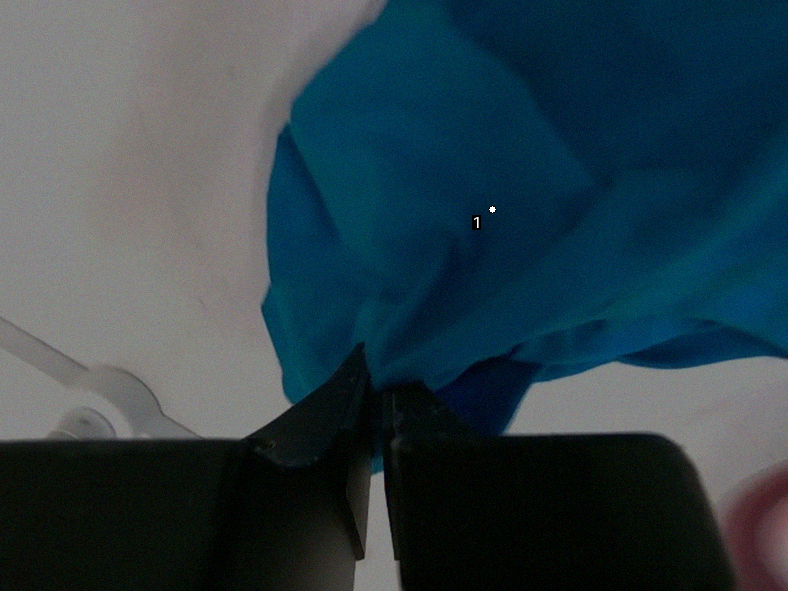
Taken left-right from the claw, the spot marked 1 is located two inches to the right.
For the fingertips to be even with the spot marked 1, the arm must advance three inches.
